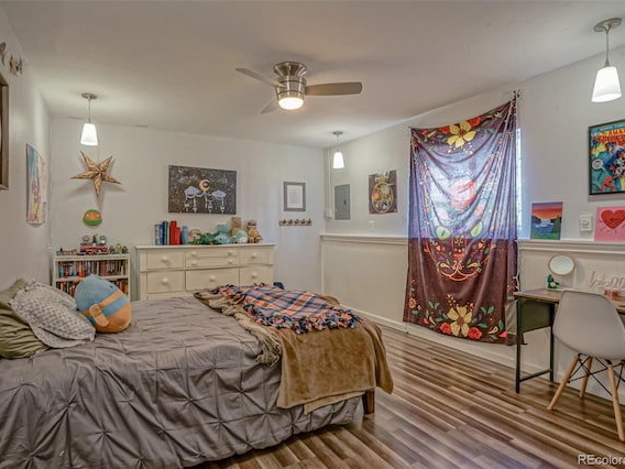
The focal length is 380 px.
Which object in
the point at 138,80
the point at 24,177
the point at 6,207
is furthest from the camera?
the point at 138,80

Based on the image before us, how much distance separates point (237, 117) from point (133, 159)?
1.45m

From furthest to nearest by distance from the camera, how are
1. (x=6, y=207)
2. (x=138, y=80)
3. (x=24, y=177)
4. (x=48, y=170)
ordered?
(x=48, y=170)
(x=138, y=80)
(x=24, y=177)
(x=6, y=207)

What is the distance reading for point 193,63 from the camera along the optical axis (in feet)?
9.10

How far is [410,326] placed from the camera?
4.38 metres

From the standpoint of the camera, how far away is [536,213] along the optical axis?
10.6 feet

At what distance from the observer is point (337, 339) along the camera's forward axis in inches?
91.8

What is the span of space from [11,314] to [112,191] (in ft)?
9.59

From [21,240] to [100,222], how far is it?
1833mm

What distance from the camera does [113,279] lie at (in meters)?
4.04

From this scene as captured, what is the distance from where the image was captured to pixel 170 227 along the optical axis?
456cm

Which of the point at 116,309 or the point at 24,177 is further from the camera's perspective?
the point at 24,177

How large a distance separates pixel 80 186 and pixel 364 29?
11.7 ft

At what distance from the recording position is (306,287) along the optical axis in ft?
19.2

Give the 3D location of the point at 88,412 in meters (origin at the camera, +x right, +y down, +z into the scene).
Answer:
(-1.02, 0.81, 1.66)

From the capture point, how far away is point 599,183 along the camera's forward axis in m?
2.85

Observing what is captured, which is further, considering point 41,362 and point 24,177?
point 24,177

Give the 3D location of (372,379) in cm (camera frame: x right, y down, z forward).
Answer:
(38, 92, 239)

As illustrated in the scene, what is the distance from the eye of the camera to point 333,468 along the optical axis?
77.1 inches

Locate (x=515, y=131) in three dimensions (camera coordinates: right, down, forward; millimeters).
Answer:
(1758, -893, 3337)

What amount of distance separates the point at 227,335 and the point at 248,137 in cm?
351

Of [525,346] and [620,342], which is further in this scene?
[525,346]

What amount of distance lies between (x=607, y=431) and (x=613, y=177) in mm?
1685
